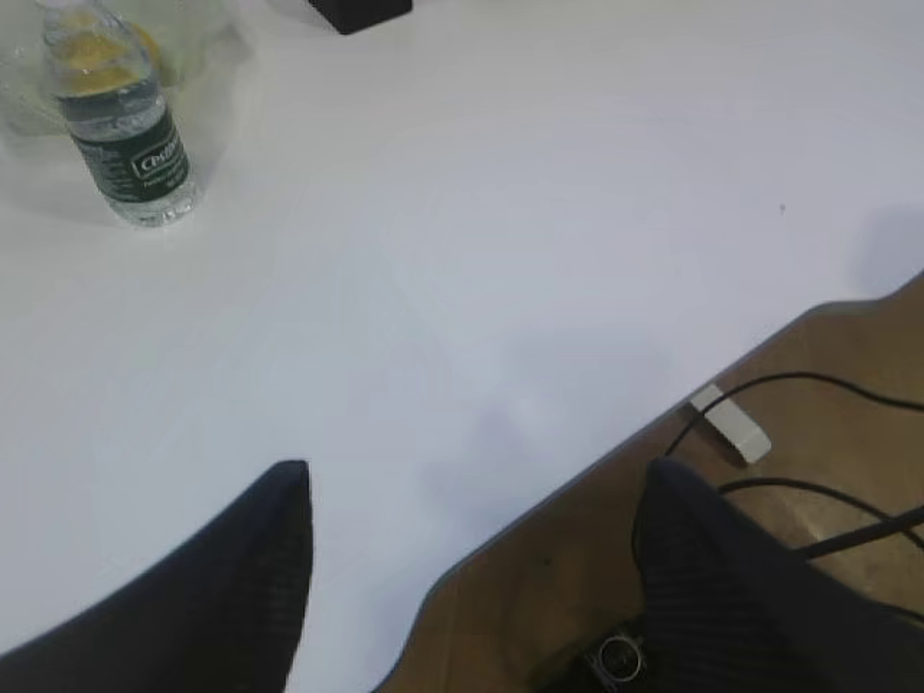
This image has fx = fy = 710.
> Given the gripper's current pointing direction, how far ahead of the fingertips is the bottle in inches?
12.5
> What left-right shift would put the TCP in line with the bottle in inches? Use signs: + is right.
-8.0
> In the wrist image, what vertical offset does the bottle have from the end effector's pointing axis in inches? Use signs: + is down.
-2.4
